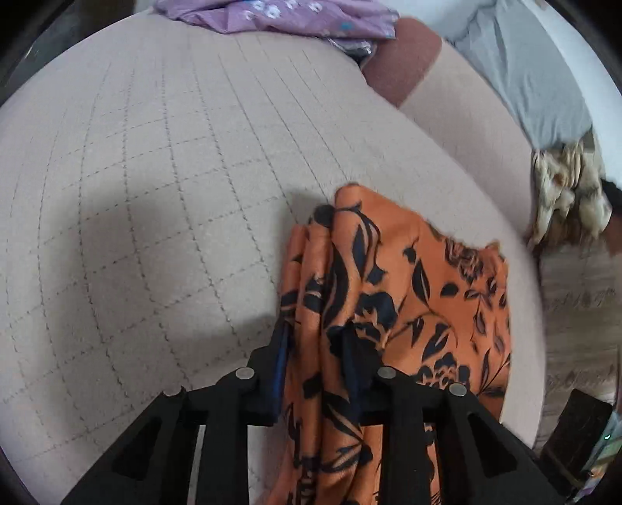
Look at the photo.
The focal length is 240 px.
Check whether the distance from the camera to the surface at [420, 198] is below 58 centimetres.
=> yes
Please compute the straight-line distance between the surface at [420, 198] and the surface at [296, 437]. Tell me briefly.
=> Estimated: 27.1 centimetres.
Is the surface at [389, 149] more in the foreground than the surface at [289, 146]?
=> no
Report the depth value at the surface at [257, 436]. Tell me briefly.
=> Around 10.3 centimetres.
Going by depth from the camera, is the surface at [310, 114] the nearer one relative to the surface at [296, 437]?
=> no
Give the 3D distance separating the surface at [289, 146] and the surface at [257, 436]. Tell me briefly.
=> About 21.0 centimetres.
